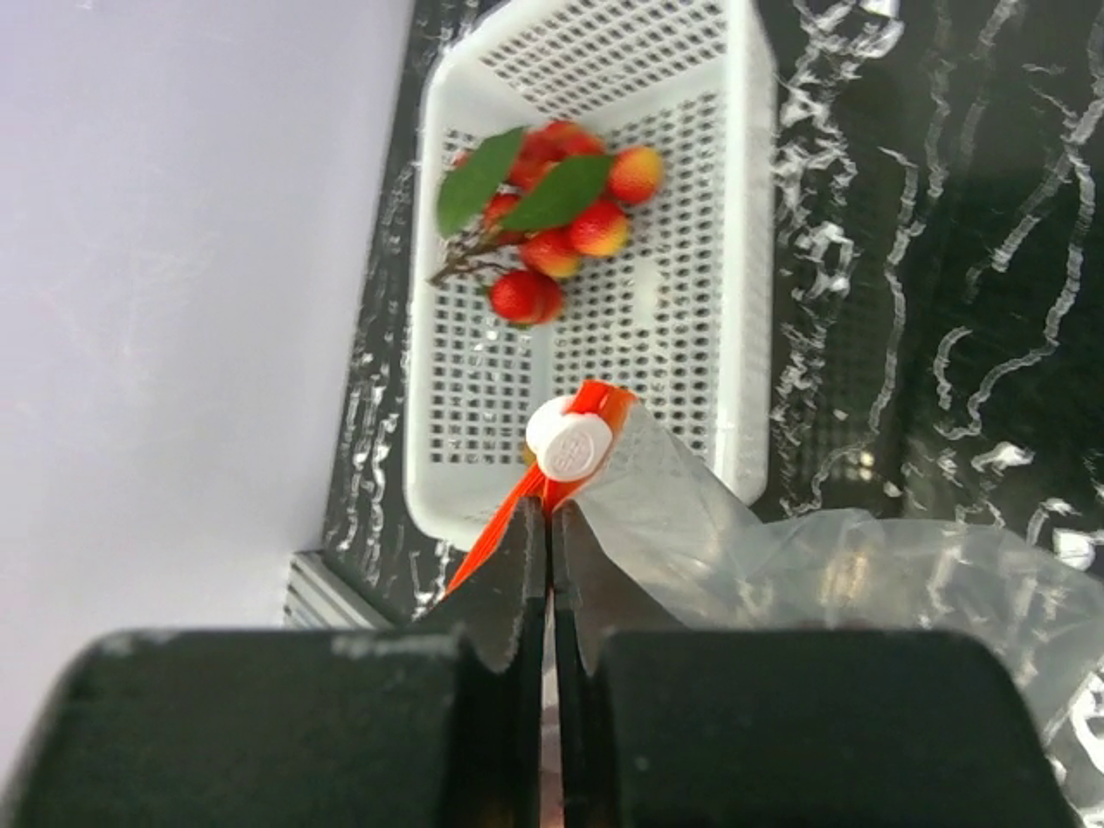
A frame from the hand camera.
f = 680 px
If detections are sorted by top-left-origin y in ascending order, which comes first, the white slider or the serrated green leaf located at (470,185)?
The serrated green leaf.

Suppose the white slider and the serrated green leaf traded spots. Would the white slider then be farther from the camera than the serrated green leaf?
Yes.

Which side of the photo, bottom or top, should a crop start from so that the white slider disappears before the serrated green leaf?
Bottom.

